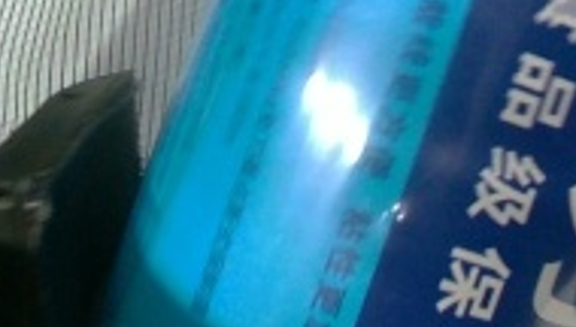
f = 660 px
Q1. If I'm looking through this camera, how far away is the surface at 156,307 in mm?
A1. 63 millimeters

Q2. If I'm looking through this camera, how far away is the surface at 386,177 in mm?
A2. 61 millimeters

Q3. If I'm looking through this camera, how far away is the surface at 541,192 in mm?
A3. 61 millimeters

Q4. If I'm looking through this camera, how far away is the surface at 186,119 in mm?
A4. 64 millimeters

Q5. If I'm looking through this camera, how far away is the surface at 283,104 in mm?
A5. 65 millimeters

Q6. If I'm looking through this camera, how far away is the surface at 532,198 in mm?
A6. 61 millimeters

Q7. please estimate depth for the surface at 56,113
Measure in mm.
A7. 85 millimeters

